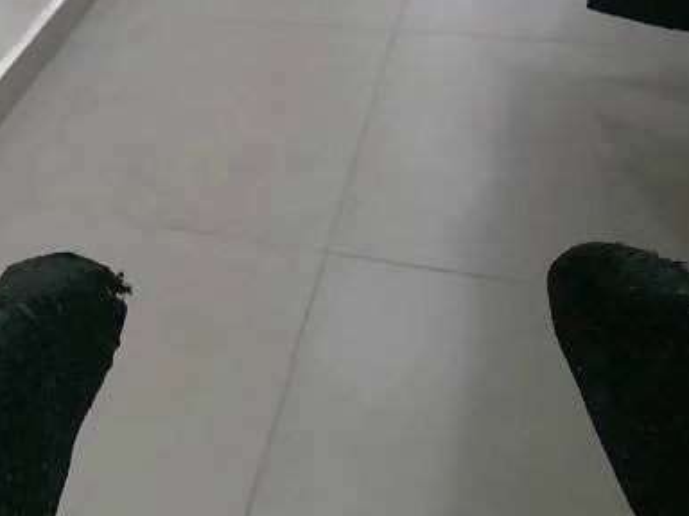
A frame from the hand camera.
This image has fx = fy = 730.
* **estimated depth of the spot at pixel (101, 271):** 97 mm
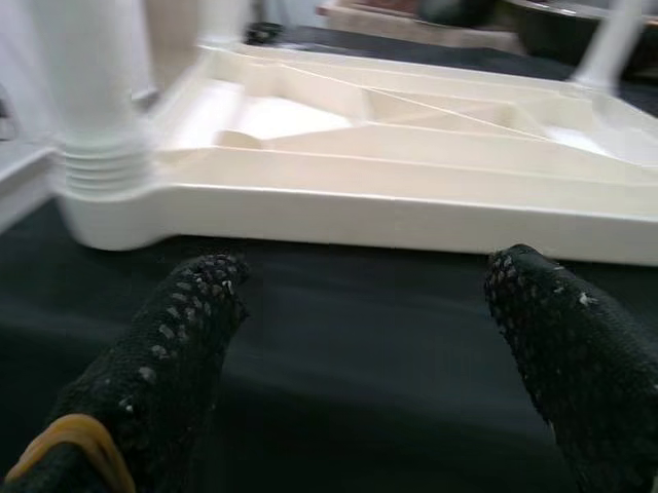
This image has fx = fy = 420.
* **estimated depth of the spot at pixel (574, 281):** 77 mm
